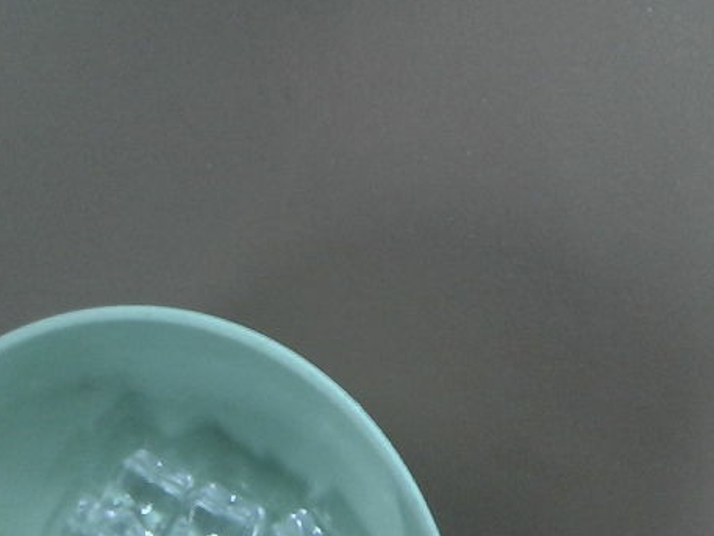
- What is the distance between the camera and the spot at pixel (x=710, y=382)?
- About 18.6 cm.
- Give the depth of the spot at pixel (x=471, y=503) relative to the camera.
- About 19.3 cm from the camera.
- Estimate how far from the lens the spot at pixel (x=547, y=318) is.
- Roughly 19.3 cm from the viewpoint.
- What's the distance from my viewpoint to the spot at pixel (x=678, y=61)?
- 19.2 cm.
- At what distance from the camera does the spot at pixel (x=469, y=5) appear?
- Its depth is about 20.3 cm.
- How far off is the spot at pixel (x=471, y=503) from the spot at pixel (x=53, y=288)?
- Around 13.4 cm, point to point.
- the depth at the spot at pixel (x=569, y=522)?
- Approximately 18.9 cm.
